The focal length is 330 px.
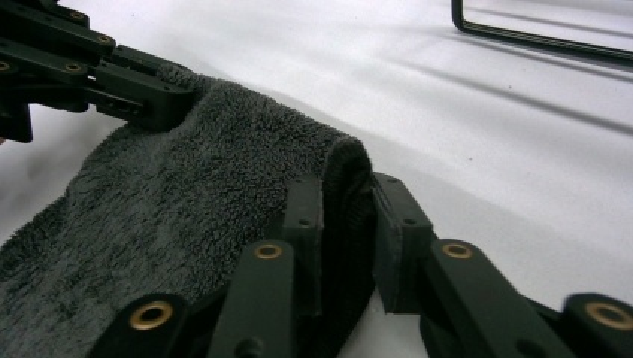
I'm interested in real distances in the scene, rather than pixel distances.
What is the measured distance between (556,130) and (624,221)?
34mm

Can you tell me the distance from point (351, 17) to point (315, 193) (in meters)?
0.12

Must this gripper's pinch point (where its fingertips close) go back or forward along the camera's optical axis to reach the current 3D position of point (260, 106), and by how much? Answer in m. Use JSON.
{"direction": "forward", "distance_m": 0.019}

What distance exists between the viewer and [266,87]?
17.0 centimetres

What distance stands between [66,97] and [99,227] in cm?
5.7

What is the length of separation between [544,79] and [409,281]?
0.10 m

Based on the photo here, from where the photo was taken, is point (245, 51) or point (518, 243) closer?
point (518, 243)

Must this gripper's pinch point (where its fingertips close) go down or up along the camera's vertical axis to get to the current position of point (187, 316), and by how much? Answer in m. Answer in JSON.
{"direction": "down", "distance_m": 0.017}

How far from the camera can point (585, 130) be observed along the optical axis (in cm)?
10.5

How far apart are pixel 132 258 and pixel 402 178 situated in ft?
0.33

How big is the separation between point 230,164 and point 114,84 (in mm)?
72

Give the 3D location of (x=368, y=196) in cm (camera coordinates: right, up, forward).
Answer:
(1.5, -0.5, 9.3)

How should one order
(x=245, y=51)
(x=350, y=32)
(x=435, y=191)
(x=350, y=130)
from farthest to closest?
1. (x=245, y=51)
2. (x=350, y=32)
3. (x=350, y=130)
4. (x=435, y=191)

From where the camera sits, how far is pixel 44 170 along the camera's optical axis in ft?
0.68

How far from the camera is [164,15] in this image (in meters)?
0.25

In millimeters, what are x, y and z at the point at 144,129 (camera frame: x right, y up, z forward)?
(-86, 25, 162)

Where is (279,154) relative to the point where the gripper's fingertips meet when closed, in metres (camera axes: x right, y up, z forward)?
(-0.021, 0.015, 0.002)

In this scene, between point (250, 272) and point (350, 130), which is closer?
point (250, 272)

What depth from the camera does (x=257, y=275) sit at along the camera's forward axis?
2.39 inches

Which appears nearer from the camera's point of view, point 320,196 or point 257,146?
point 320,196

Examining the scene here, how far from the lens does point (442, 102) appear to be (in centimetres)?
12.8

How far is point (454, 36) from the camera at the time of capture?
0.466 ft

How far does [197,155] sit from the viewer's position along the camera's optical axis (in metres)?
0.14

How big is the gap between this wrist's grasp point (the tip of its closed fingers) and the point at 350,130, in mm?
37

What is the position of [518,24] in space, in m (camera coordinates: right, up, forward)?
(0.084, 0.064, 0.133)

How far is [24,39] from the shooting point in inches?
5.96

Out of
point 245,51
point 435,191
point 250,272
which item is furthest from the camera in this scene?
point 245,51
